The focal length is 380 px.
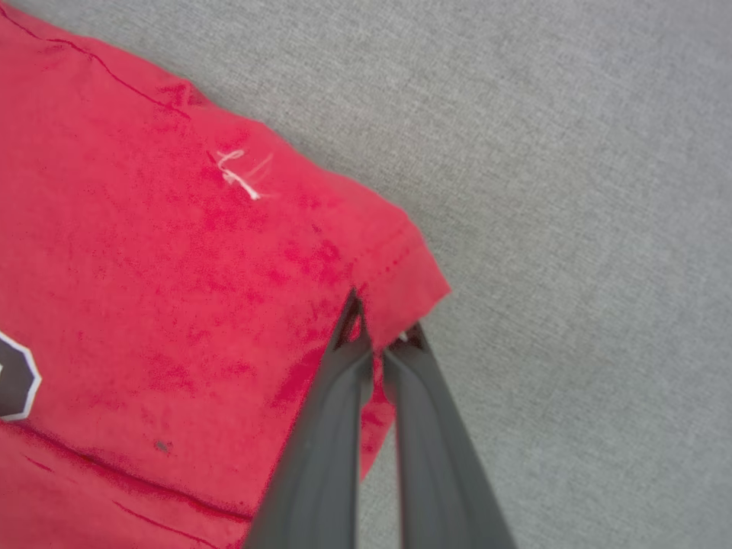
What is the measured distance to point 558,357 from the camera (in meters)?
0.169

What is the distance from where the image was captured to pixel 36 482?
0.546ft

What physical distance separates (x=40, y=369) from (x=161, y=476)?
0.240 ft

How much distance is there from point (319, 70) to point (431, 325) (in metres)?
0.123

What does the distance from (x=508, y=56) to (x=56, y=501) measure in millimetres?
291

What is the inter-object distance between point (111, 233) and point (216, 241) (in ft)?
0.152

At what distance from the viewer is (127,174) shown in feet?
0.528

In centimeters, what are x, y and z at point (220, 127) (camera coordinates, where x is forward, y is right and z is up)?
(15.4, -6.0, 6.1)

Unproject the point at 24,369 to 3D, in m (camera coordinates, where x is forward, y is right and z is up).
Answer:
(0.167, -0.155, -0.043)

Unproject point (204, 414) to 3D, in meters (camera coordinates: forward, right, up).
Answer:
(0.167, -0.072, -0.062)

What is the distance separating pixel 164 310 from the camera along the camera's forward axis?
0.543 ft

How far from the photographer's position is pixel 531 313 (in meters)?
0.167

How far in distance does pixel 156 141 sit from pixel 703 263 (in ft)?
0.837

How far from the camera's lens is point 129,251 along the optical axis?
164 millimetres

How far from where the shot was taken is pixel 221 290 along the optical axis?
0.165 m

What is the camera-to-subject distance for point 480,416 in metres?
0.169

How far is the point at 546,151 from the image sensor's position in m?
0.167

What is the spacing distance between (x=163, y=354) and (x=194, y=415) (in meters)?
0.030
